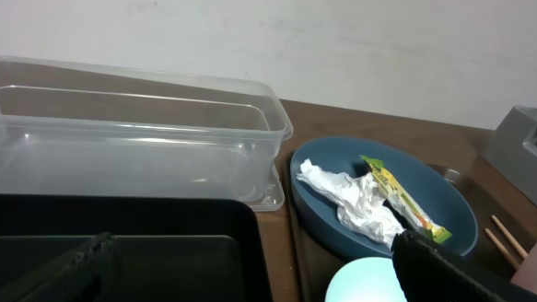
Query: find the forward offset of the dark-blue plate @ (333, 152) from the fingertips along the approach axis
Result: 28.9cm
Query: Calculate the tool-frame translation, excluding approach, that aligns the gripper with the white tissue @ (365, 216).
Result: Right by 11.7cm, then down by 13.8cm
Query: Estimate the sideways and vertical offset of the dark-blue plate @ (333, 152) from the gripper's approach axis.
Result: Right by 10.7cm, then down by 11.9cm
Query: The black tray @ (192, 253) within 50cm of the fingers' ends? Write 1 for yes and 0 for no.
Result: 1
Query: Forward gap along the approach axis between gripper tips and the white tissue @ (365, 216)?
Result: 17.9cm
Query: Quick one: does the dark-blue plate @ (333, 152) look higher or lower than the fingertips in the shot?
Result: Higher
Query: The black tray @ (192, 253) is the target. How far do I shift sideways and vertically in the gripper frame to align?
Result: Left by 5.7cm, then down by 14.0cm
